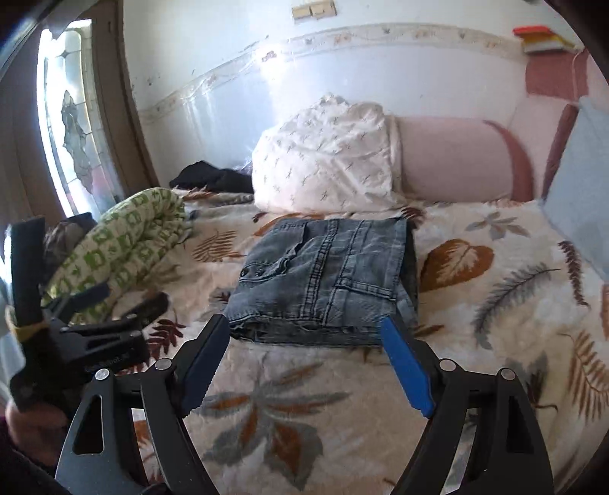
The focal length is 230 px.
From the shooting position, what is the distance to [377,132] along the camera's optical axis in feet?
1.670

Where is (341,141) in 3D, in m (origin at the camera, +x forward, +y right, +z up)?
(0.514, 0.096, 0.272)

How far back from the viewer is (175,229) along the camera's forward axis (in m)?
0.563

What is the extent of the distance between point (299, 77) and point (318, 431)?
986mm

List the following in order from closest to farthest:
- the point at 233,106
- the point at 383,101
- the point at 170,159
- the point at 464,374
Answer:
the point at 464,374 → the point at 383,101 → the point at 233,106 → the point at 170,159

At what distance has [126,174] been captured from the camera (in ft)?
3.019

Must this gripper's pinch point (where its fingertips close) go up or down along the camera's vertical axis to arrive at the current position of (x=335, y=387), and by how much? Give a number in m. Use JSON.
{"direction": "down", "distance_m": 0.097}

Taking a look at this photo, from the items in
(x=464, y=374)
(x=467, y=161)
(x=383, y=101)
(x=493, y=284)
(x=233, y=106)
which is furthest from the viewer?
(x=233, y=106)

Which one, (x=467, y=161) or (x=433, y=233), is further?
(x=467, y=161)

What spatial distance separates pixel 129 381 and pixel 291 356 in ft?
0.678

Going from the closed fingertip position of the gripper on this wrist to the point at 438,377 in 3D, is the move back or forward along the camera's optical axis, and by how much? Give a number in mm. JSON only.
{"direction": "back", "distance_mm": 63}

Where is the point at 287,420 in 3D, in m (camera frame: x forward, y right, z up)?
(0.182, -0.014, -0.159)

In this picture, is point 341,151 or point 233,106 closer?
point 341,151

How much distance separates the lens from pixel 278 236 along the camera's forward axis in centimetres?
33.7

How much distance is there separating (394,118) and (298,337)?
0.621m

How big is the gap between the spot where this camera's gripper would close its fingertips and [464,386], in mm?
91

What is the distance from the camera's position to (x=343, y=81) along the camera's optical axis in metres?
0.669

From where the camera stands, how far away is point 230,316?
242 millimetres

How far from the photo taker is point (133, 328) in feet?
0.395

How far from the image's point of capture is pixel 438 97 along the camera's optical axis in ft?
1.915

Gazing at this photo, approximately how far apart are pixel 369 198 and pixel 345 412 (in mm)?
430

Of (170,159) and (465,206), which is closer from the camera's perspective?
(465,206)

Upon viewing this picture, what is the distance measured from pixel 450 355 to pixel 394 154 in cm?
47.7

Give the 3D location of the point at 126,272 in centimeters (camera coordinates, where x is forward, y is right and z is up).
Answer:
(39.8, -37.6, -3.9)

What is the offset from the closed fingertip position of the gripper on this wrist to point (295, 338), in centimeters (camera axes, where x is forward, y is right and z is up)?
(12.4, -0.9, -5.9)

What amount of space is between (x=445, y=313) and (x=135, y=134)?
1.465 metres

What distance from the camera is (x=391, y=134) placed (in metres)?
0.516
